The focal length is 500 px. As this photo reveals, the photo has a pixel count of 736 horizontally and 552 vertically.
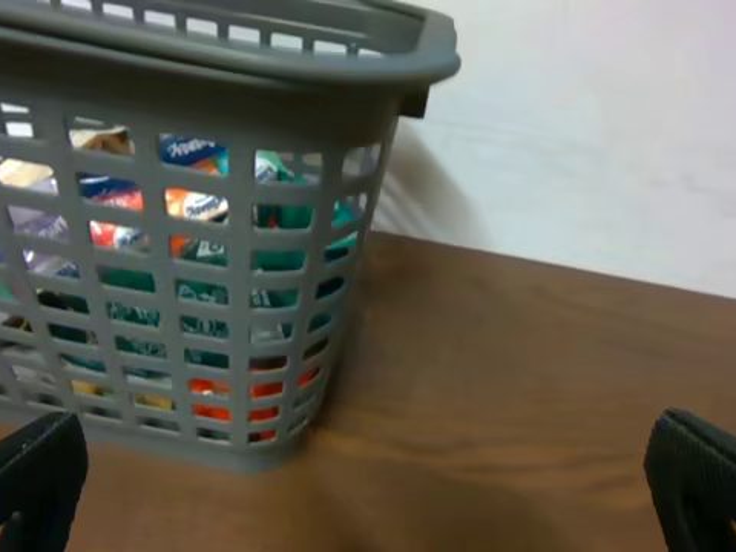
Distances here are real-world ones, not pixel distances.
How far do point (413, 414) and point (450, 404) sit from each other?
0.036 meters

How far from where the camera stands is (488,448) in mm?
384

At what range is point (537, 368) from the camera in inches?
18.50

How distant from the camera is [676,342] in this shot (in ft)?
1.766

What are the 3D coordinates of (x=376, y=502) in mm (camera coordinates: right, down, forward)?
(6, 152, 335)

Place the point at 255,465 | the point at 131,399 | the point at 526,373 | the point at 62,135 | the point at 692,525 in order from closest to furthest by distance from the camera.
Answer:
the point at 692,525 → the point at 62,135 → the point at 131,399 → the point at 255,465 → the point at 526,373

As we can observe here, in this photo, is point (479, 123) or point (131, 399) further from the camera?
point (479, 123)

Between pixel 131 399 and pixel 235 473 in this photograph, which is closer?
pixel 131 399

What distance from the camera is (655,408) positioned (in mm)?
445

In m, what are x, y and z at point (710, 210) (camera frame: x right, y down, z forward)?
(0.412, -0.078, 0.586)

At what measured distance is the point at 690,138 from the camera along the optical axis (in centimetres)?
54.6

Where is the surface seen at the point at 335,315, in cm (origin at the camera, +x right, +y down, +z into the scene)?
(-1.8, 2.1, 27.1)

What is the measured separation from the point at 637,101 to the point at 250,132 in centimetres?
50.9

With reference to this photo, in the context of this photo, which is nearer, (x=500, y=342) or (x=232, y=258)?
(x=232, y=258)

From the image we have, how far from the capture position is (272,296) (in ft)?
0.814

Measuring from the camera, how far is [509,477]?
1.193ft

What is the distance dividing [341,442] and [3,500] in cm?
31.5

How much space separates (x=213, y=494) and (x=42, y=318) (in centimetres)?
15.5

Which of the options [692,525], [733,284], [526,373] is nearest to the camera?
[692,525]

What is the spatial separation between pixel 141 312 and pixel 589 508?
1.069 ft

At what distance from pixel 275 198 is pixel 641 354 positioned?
46.5cm

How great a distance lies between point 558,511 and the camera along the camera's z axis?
1.135ft

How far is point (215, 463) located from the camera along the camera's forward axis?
1.098ft
